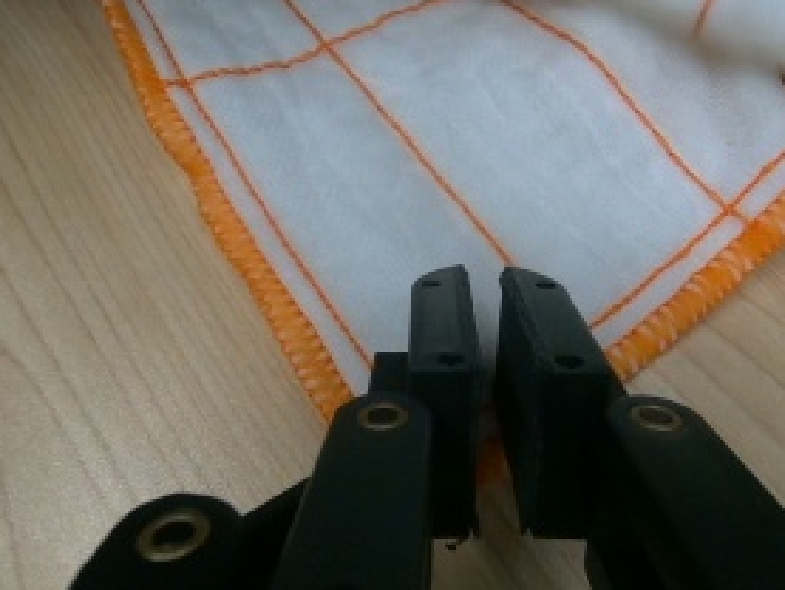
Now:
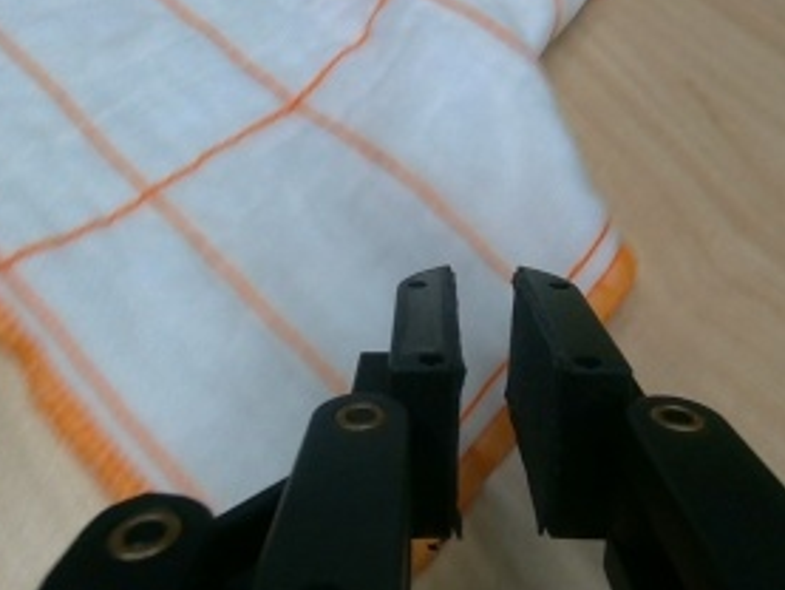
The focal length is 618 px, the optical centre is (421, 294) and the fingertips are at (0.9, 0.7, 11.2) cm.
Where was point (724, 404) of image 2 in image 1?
out of view
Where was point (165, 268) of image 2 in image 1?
[337, 110]
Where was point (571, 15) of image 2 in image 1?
out of view
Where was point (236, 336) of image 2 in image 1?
[399, 181]
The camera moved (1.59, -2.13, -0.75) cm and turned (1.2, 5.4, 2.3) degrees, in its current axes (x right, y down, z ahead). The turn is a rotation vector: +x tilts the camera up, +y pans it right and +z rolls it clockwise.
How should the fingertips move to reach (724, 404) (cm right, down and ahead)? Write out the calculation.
Same point in image 1: out of view, so can't triangulate
Estimated depth ≈ 13.8 cm
Right of the camera = (x − centre x) × depth ÷ focal length = (724 − 421) × 13.8 ÷ 618 = 6.8 cm
Down from the camera = (y − centre y) × depth ÷ focal length = (404 − 294) × 13.8 ÷ 618 = 2.5 cm
From the fingertips = (right, down, depth) − fingertips = (6.8, 2.5, 13.8) − (0.9, 0.7, 11.2) = (5.9, 1.8, 2.6) cm
Is that point where the fingertips would close? no
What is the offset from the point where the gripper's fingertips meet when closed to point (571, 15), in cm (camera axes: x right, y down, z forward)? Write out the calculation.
Same point in image 1: out of view, so can't triangulate
Estimated depth ≈ 19.3 cm
Right of the camera = (x − centre x) × depth ÷ focal length = (571 − 421) × 19.3 ÷ 618 = 4.7 cm
Down from the camera = (y − centre y) × depth ÷ focal length = (15 − 294) × 19.3 ÷ 618 = -8.7 cm
From the fingertips = (right, down, depth) − fingertips = (4.7, -8.7, 19.3) − (0.9, 0.7, 11.2) = (3.8, -9.4, 8.1) cm
Is that point where the fingertips would close? no
